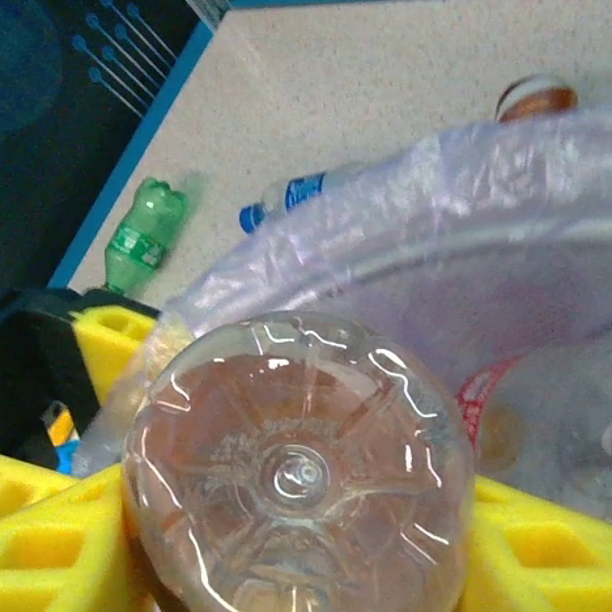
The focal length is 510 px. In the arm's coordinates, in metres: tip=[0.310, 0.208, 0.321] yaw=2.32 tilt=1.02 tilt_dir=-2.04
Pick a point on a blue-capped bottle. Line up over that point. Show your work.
Blue-capped bottle: at (288, 195)
Where the gripper would land: (294, 501)
Gap right in the picture ≈ -0.140 m
Gap up in the picture ≈ 0.302 m
Picture right, in the arm's axes = (cos(yaw), sin(yaw)) = (cos(2.32), sin(2.32)) = (-0.681, 0.732)
Picture up, in the arm's axes = (-sin(yaw), cos(yaw)) = (-0.732, -0.681)
Move = gap right × picture right + gap up × picture up = -0.140 × (-0.681, 0.732) + 0.302 × (-0.732, -0.681) = (-0.126, -0.308) m
Goal = tip + move = (0.310, 0.208) + (-0.126, -0.308) = (0.184, -0.100) m
Length of the move = √((-0.126)² + (-0.308)²) = 0.333 m
Already lined up (within 0.02 m)? 0.333 ≥ 0.02, so no
